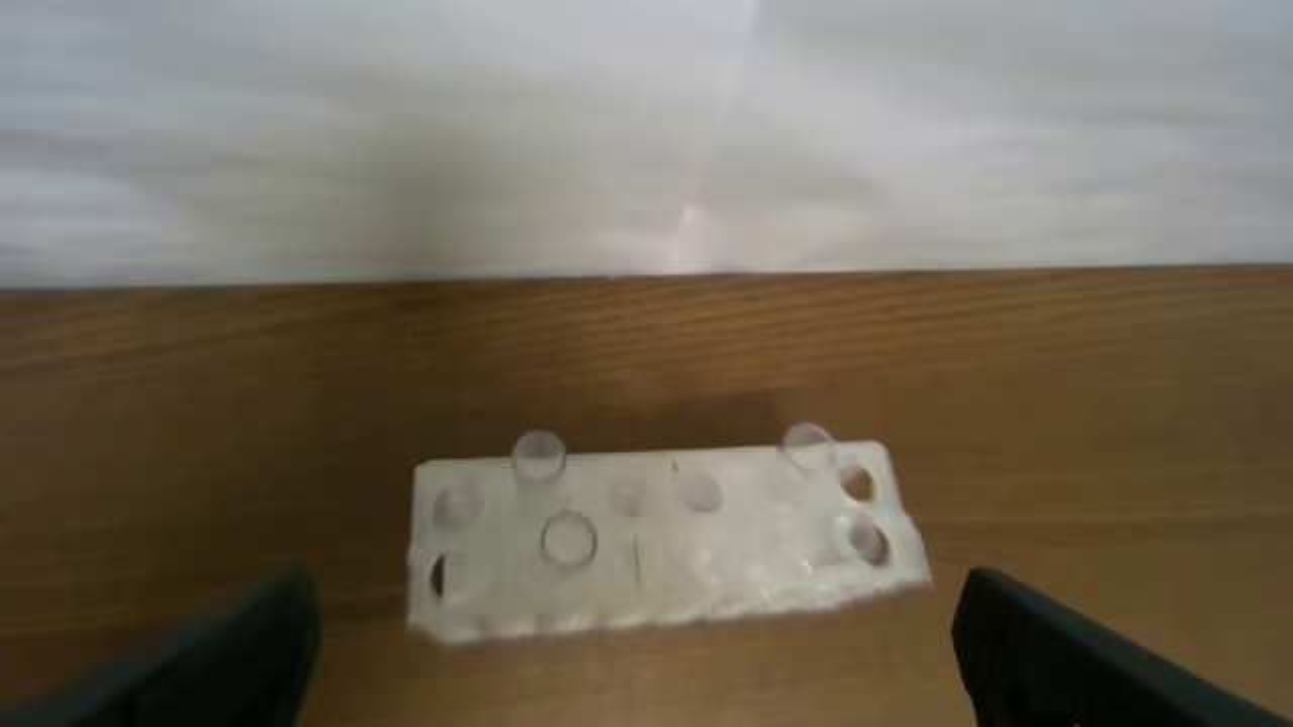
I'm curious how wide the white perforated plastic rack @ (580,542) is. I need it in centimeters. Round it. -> 6 centimeters
